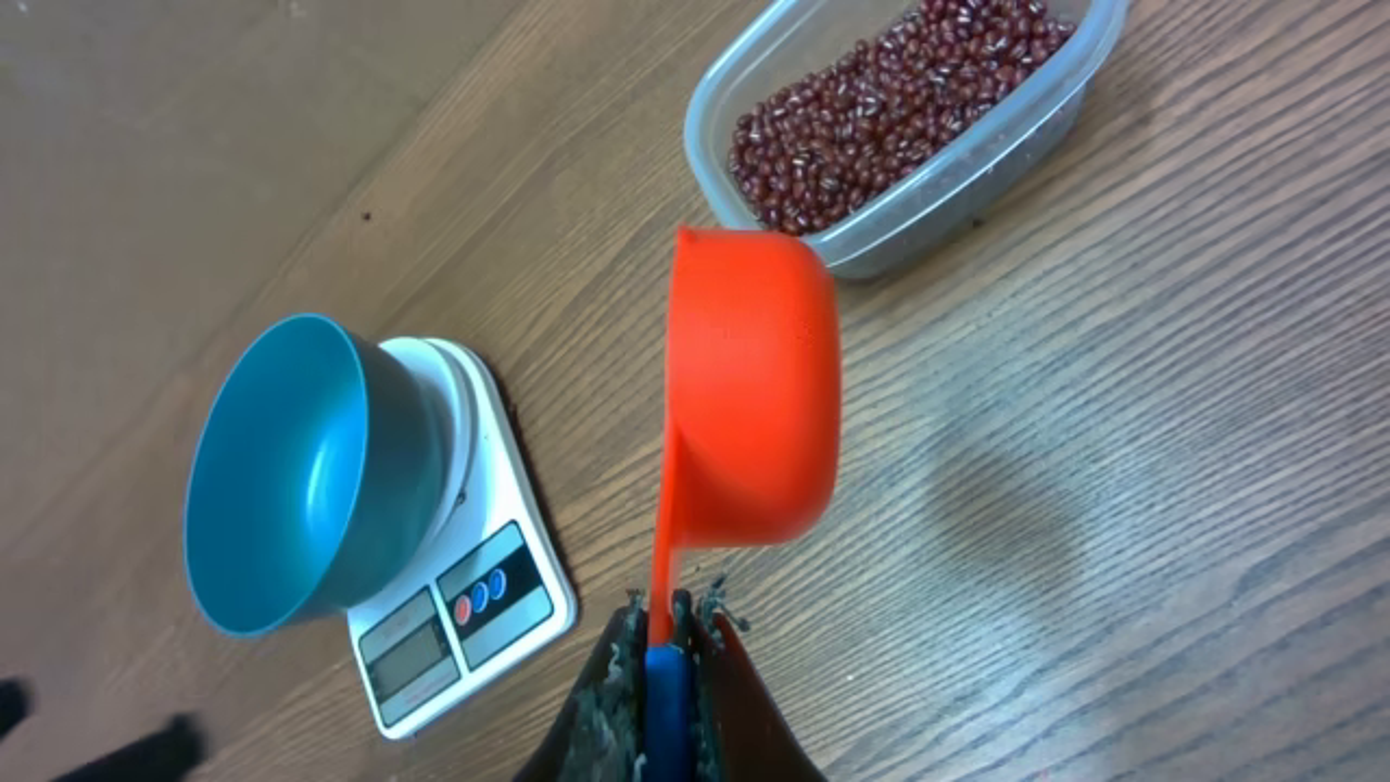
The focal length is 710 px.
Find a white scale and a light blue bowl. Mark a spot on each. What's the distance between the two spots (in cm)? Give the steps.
White scale: pixel (474, 607), depth ≈ 37.8 cm
Light blue bowl: pixel (316, 481), depth ≈ 43.9 cm
Difference in the image plane ≈ 13.2 cm
Depth difference = 43.9 − 37.8 = 6.1 cm
Straight-line distance = √(difference in the image plane² + depth difference²) = √(13.2² + 6.1²) = 14.5 cm
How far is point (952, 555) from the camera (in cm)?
27.7
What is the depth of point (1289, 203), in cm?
24.7
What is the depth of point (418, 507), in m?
0.362
